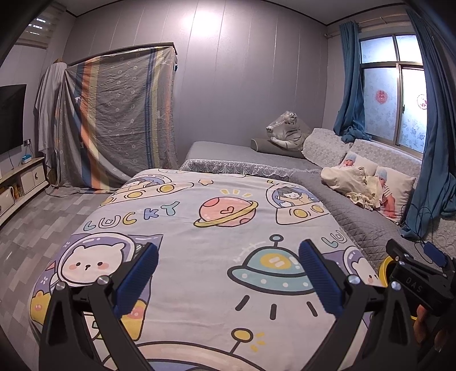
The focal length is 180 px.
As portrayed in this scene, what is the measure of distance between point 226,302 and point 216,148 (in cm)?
183.0

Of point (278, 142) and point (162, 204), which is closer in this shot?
point (162, 204)

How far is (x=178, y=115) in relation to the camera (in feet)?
6.739

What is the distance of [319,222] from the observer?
1.465 ft

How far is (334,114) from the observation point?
2.072 metres

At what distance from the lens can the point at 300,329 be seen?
0.558ft

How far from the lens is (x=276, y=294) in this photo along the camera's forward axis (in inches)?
9.20

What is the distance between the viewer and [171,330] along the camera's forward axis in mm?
160

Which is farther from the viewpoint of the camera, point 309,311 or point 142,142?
point 142,142

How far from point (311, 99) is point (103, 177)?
3.056 m

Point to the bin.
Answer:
(385, 270)

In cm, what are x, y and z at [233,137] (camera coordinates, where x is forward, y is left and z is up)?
(230.4, -6.1, 76.4)

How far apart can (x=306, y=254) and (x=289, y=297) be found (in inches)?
7.17

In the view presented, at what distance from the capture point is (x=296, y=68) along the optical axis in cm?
195.3

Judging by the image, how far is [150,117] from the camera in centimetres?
154.8

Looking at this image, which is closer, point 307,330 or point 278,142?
point 307,330

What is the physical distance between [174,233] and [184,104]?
2.115 meters

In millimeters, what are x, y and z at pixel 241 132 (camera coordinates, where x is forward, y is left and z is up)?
(2287, -174, 835)
